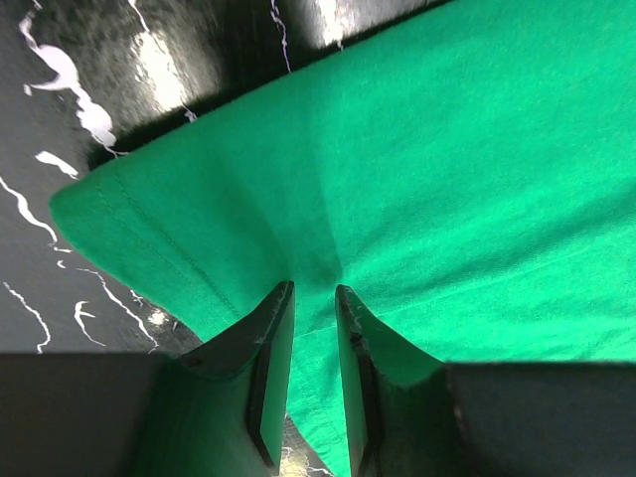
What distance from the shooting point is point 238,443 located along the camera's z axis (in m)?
0.063

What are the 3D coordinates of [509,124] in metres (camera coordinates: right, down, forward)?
(0.061, -0.038, 0.123)

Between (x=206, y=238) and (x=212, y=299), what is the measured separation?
2.9 cm

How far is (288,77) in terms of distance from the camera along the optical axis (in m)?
0.104

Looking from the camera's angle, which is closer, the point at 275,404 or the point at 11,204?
the point at 275,404

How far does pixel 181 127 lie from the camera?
107mm

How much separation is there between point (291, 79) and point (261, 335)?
2.66 inches

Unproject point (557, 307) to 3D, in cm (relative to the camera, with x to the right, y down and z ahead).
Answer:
(12.0, 3.3, 19.3)

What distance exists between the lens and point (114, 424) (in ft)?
0.101

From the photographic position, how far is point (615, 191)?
14.6cm

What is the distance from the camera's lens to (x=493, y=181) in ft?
0.447

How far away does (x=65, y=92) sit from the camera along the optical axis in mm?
106

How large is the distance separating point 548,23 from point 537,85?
0.018 meters

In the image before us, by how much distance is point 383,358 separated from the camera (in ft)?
0.258

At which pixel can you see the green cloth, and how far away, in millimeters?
(447, 149), 125 millimeters

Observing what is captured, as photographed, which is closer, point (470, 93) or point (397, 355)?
point (397, 355)

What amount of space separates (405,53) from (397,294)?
9.6 cm
